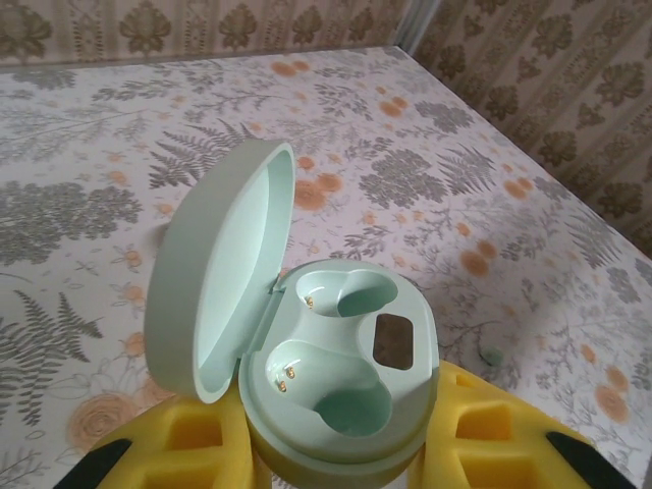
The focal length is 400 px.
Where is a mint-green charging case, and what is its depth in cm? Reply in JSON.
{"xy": [329, 345], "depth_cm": 8.2}
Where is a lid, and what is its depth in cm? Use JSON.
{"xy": [200, 300], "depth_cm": 5.6}
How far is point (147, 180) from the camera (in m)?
0.391
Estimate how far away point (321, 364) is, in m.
0.081
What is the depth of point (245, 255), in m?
0.094
